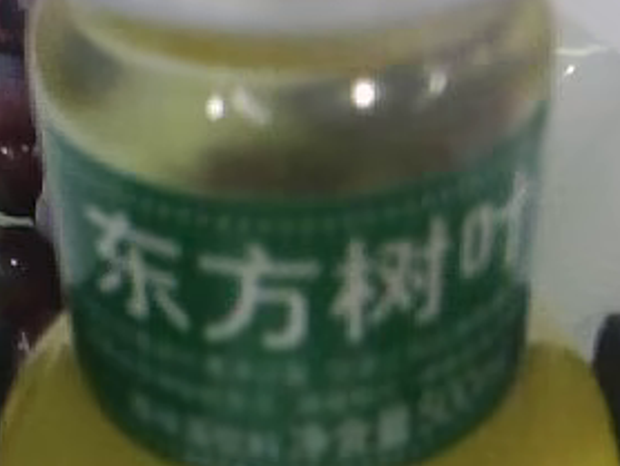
Distance from camera: which is greater, the spot at pixel (554, 23) or the spot at pixel (10, 32)?
the spot at pixel (554, 23)
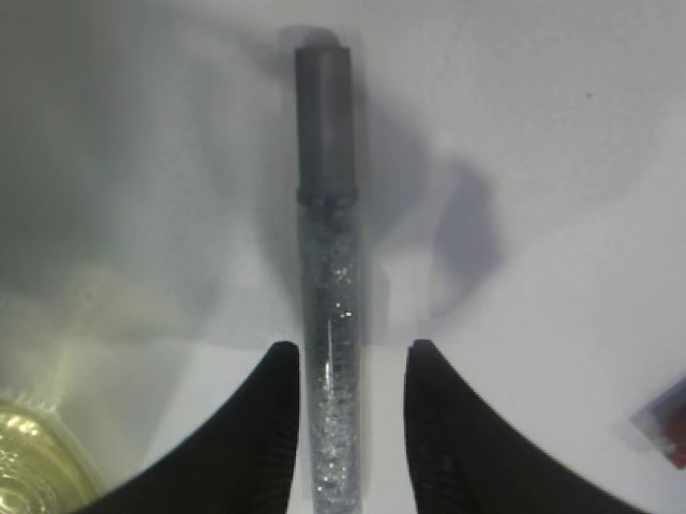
Distance from camera: which is greater, the spot at pixel (445, 280) or the spot at pixel (550, 16)?
the spot at pixel (445, 280)
